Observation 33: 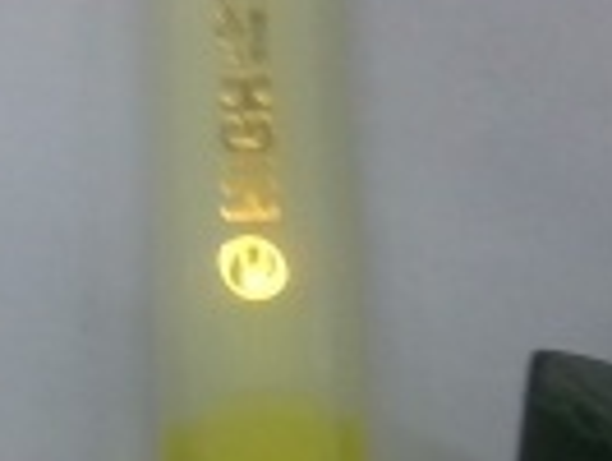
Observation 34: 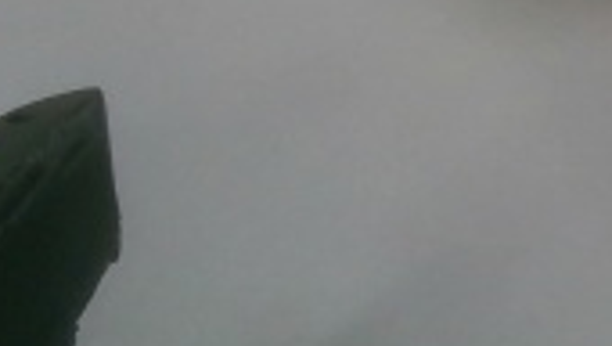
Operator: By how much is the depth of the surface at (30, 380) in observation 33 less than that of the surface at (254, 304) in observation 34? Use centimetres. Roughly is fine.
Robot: 3 cm
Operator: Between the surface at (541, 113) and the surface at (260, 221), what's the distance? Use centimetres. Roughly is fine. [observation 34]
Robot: 8 cm
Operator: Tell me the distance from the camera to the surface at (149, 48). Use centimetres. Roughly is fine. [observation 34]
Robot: 20 cm
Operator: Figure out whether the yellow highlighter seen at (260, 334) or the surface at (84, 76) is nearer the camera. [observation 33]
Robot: the yellow highlighter seen at (260, 334)
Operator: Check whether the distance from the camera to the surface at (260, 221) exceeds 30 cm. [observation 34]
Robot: no
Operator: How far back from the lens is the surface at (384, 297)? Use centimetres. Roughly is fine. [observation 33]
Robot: 13 cm
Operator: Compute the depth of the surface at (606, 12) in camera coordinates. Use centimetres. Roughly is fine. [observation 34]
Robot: 23 cm
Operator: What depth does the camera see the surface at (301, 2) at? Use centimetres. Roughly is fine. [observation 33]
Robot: 14 cm
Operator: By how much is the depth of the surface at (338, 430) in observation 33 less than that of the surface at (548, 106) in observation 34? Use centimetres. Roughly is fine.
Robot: 8 cm
